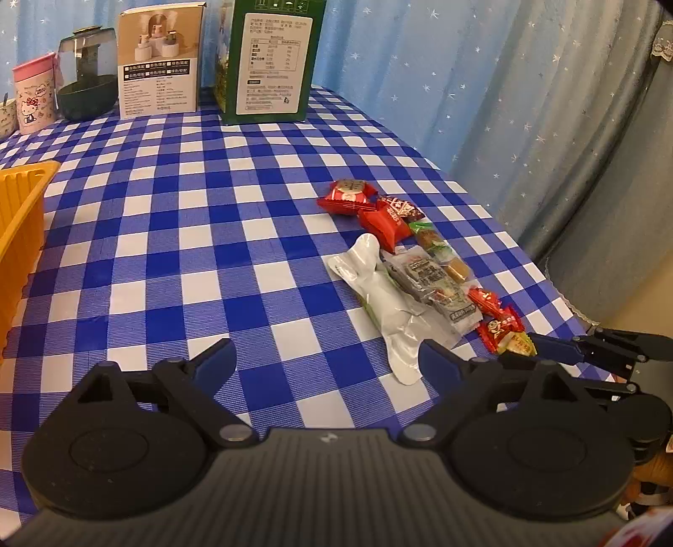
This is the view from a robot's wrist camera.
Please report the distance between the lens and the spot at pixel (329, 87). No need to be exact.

The z-distance from the camera to the spot at pixel (329, 87) is 28 in.

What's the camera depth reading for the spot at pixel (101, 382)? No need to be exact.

The photo places the spot at pixel (101, 382) at a depth of 3 in.

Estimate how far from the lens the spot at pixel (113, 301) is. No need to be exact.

The spot at pixel (113, 301) lies at roughly 7 in from the camera.

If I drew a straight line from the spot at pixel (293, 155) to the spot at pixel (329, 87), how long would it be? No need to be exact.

The 3D distance between the spot at pixel (293, 155) and the spot at pixel (329, 87) comes to 19 in.

